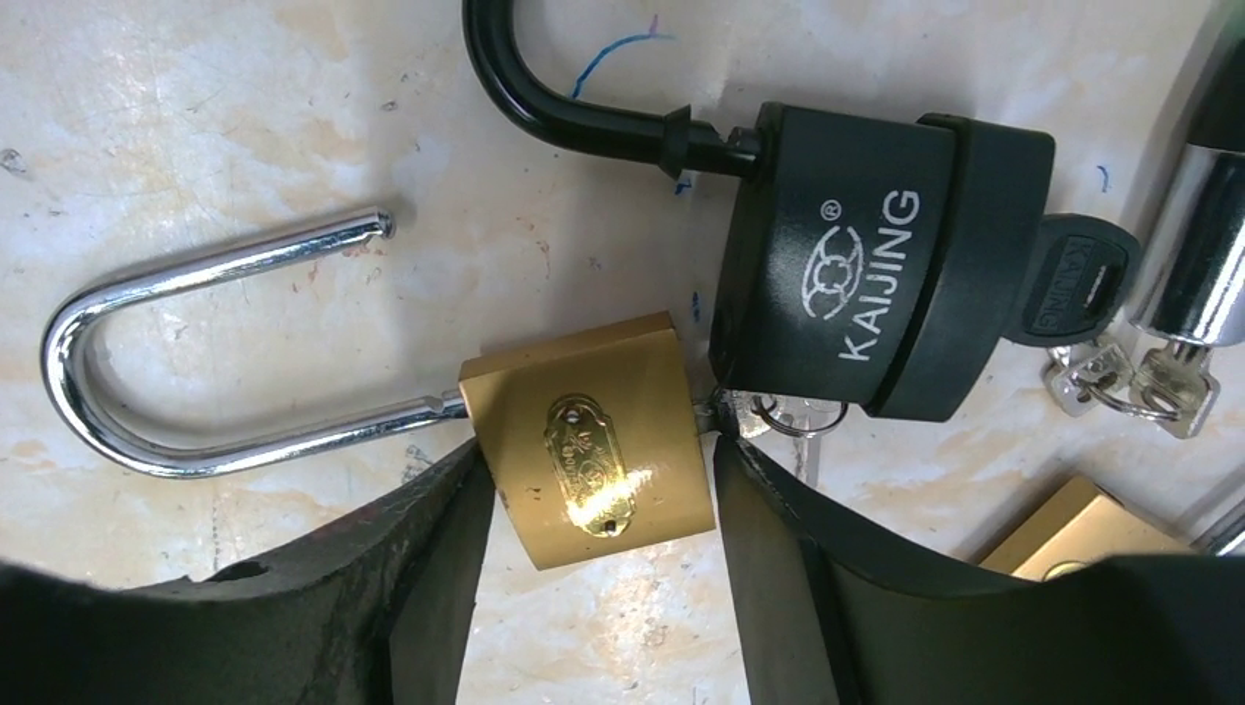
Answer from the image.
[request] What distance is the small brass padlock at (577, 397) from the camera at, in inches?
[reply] 5.1 inches
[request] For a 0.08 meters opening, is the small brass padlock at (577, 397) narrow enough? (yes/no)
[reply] yes
